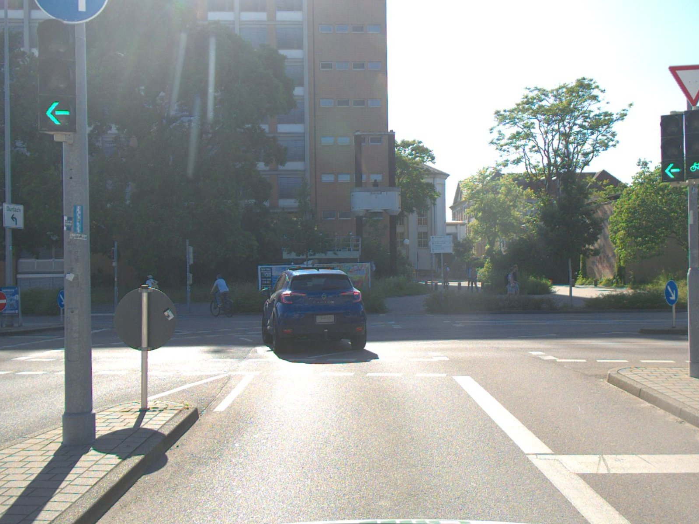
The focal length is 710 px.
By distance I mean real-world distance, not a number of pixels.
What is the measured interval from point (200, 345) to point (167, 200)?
98.9 ft

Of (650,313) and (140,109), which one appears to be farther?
(140,109)

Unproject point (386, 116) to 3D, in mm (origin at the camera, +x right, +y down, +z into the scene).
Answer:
(3783, -14111, 71582)

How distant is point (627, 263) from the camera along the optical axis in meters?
38.0

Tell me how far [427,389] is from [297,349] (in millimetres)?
5941

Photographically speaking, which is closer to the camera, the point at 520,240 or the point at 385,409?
the point at 385,409

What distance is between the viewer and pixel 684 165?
3566 cm

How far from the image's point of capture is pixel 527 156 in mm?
63745

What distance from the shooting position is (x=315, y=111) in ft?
235

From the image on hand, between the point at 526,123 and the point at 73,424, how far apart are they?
61631 mm

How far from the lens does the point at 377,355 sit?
1262 cm

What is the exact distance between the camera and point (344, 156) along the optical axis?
71.5m

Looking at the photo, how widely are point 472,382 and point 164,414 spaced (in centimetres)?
416

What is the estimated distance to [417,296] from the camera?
40.5 metres

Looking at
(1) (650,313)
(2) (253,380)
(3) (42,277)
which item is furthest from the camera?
(3) (42,277)

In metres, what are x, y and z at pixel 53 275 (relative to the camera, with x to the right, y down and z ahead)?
(-24.04, 1.04, 58.49)

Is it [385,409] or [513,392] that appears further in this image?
[513,392]

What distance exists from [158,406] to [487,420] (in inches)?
130

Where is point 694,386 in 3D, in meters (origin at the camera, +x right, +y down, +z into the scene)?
(3.92, 1.35, 7.88)

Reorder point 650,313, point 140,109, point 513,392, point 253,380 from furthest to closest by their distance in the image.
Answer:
1. point 140,109
2. point 650,313
3. point 253,380
4. point 513,392

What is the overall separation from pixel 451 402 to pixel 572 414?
4.33ft

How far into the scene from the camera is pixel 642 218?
37.1 meters

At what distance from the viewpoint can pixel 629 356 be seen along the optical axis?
11531 mm
